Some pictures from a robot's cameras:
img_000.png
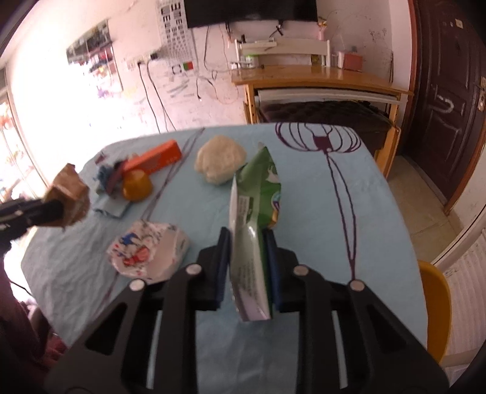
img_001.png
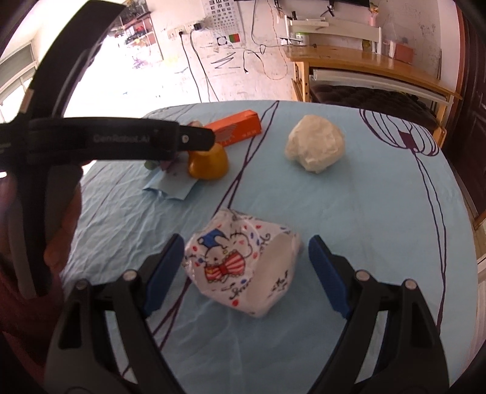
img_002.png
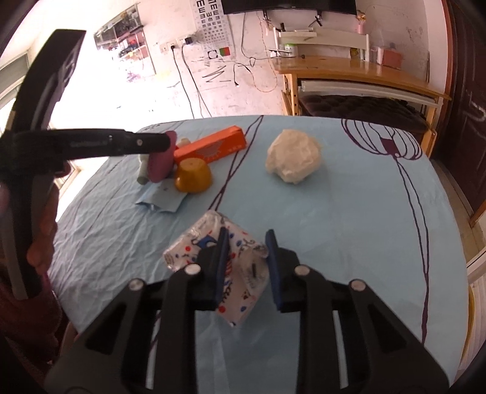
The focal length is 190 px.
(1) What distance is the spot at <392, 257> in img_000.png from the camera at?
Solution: 116 mm.
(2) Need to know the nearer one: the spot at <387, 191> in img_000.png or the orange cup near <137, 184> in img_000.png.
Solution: The spot at <387, 191> in img_000.png is closer.
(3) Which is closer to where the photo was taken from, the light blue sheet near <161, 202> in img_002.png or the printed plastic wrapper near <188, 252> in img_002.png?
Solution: Pretty sure it's the printed plastic wrapper.
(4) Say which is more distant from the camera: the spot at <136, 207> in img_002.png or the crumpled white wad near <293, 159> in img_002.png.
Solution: The spot at <136, 207> in img_002.png is the more distant one.
